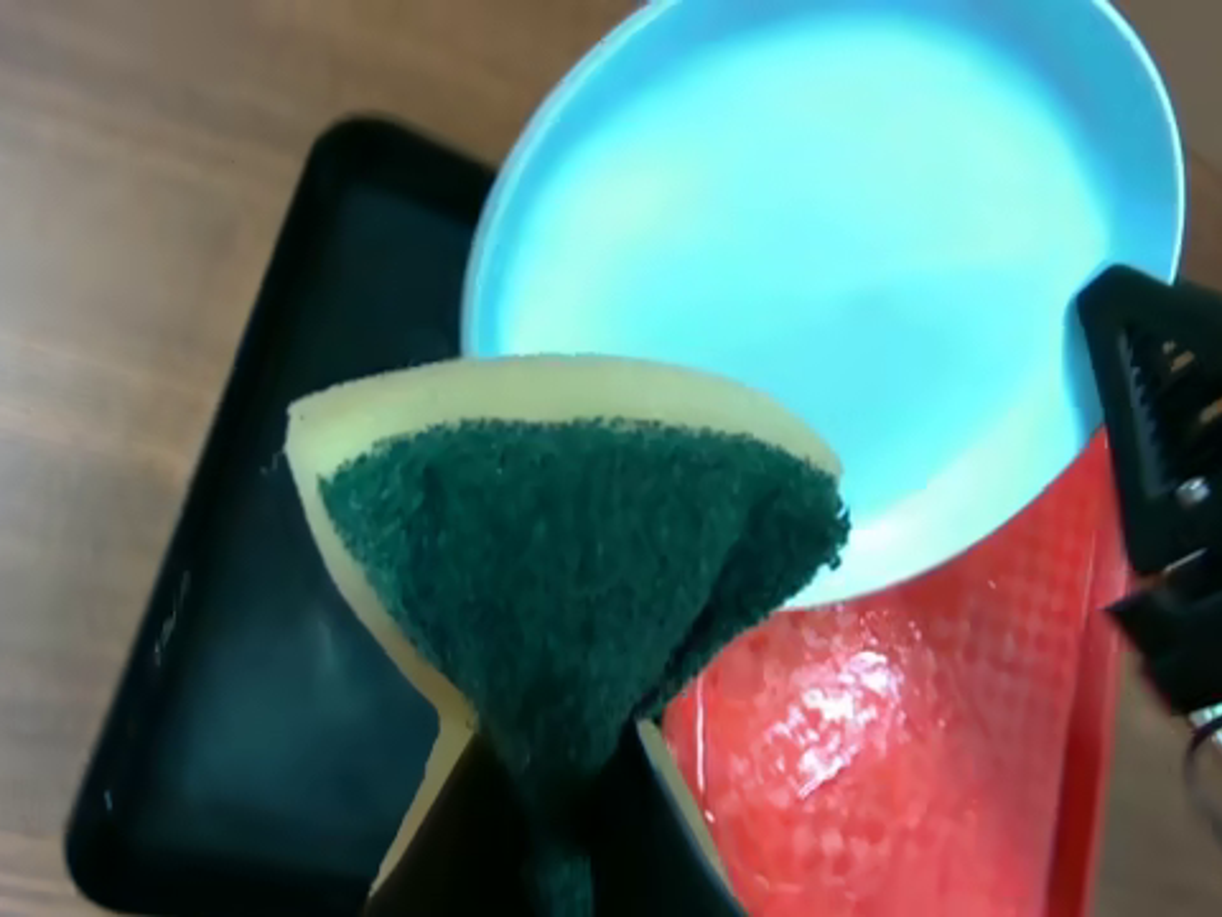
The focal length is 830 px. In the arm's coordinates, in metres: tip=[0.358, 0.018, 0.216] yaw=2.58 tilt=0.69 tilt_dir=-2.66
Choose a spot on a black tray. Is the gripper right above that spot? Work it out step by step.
Black tray: at (217, 714)
Going straight down, the gripper lands at: (325, 621)
Offset right in the picture ≈ -0.035 m
Offset up in the picture ≈ -0.031 m
Picture right, in the arm's axes = (cos(yaw), sin(yaw)) = (cos(2.58), sin(2.58)) = (-0.846, 0.533)
Picture up, in the arm's axes = (-sin(yaw), cos(yaw)) = (-0.533, -0.846)
Move = offset right × picture right + offset up × picture up = -0.035 × (-0.846, 0.533) + (-0.031) × (-0.533, -0.846) = (0.046, 0.008) m
Target = tip + move = (0.358, 0.018) + (0.046, 0.008) = (0.404, 0.026) m
Distance to move = √(0.046² + 0.008²) = 0.047 m
Lined up (within 0.02 m)? 0.047 ≥ 0.02, so no
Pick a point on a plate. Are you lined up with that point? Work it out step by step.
Plate: at (841, 255)
Going straight down, the gripper lands at: (325, 621)
Offset right in the picture ≈ 0.115 m
Offset up in the picture ≈ 0.105 m
Picture right, in the arm's axes = (cos(yaw), sin(yaw)) = (cos(2.58), sin(2.58)) = (-0.846, 0.533)
Picture up, in the arm's axes = (-sin(yaw), cos(yaw)) = (-0.533, -0.846)
Move = offset right × picture right + offset up × picture up = 0.115 × (-0.846, 0.533) + 0.105 × (-0.533, -0.846) = (-0.153, -0.028) m
Target = tip + move = (0.358, 0.018) + (-0.153, -0.028) = (0.205, -0.010) m
Distance to move = √((-0.153)² + (-0.028)²) = 0.156 m
Lined up (within 0.02 m)? 0.156 ≥ 0.02, so no
